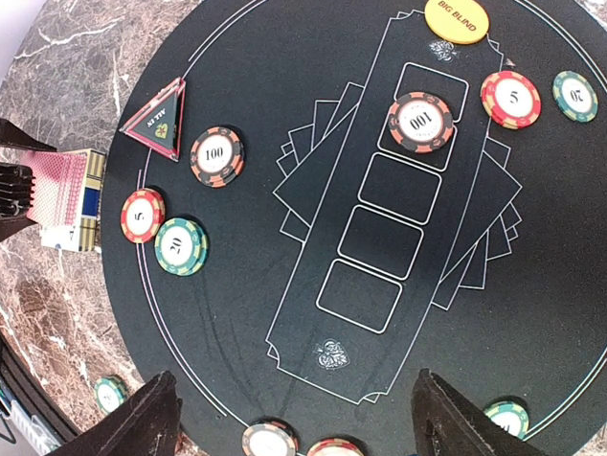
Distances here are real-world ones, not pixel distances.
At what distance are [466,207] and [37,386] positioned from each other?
1.535 ft

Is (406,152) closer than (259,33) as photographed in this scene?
Yes

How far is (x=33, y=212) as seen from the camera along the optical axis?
22.7 cm

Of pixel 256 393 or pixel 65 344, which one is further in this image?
pixel 65 344

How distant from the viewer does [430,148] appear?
18.3 cm

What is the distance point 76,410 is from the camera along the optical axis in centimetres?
25.0

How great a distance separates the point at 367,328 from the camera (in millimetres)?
193

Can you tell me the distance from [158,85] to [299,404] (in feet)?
0.899

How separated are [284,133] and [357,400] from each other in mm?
183

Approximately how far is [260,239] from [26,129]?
36.3cm

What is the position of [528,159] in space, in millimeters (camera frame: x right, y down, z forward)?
(147, -44, 176)

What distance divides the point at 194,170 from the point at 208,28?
13.3cm

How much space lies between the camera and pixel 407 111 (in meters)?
0.187

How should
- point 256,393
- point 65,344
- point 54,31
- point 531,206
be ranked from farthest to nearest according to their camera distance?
point 54,31 → point 65,344 → point 256,393 → point 531,206

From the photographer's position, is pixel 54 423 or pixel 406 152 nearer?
pixel 406 152

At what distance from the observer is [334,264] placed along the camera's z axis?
20.1 centimetres

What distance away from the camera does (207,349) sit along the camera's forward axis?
0.709 ft

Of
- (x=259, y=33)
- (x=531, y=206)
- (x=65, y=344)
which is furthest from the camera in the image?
(x=65, y=344)

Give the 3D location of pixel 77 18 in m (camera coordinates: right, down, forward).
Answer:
(-0.299, -0.279, 0.301)

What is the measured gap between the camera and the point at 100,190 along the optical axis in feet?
0.831

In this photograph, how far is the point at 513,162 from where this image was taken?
17.8 centimetres

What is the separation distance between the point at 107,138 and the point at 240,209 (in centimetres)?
16.0

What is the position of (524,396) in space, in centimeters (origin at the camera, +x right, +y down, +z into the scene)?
(14.7, 11.1, 16.4)
